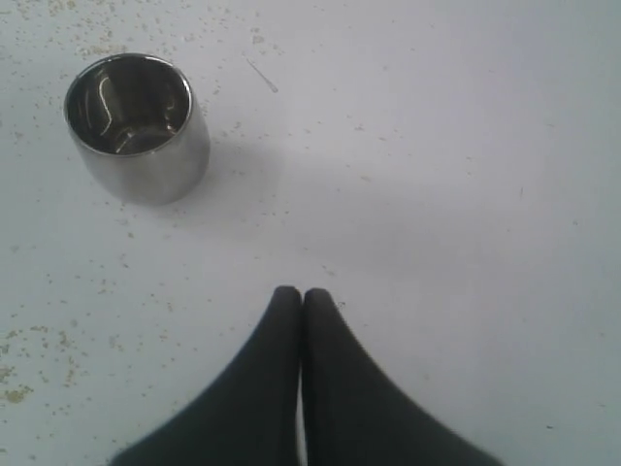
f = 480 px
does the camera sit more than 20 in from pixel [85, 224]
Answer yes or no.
No.

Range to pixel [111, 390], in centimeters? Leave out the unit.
28.2

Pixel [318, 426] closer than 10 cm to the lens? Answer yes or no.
Yes.

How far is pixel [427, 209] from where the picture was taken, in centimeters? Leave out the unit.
34.6

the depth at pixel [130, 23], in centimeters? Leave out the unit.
40.3

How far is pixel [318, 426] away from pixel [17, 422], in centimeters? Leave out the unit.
27.6

